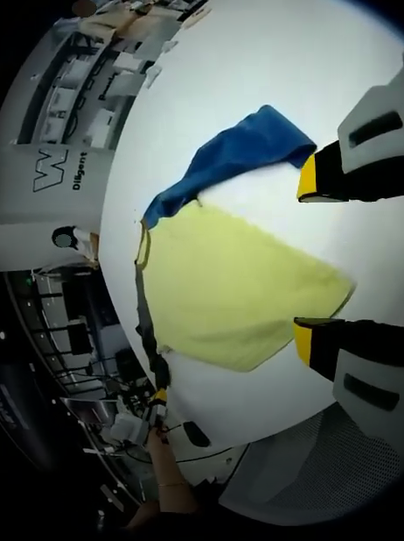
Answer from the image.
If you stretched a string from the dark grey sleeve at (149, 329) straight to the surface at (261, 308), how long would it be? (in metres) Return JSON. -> {"estimate_m": 0.353}
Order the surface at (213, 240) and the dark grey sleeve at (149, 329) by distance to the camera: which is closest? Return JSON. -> {"estimate": "surface at (213, 240)"}
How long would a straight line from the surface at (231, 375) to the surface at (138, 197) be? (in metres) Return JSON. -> {"estimate_m": 0.507}
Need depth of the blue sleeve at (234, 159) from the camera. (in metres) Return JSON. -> {"estimate_m": 0.209}
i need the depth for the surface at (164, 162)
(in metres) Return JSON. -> {"estimate_m": 0.370}
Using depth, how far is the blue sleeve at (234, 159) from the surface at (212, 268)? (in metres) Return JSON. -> {"estimate_m": 0.158}
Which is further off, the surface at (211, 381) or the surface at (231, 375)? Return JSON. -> {"estimate": "surface at (211, 381)"}
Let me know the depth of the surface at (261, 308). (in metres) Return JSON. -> {"estimate_m": 0.214}
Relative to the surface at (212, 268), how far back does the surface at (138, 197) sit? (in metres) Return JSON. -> {"estimate_m": 0.221}
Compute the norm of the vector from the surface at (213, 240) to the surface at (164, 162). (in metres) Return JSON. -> {"estimate_m": 0.253}
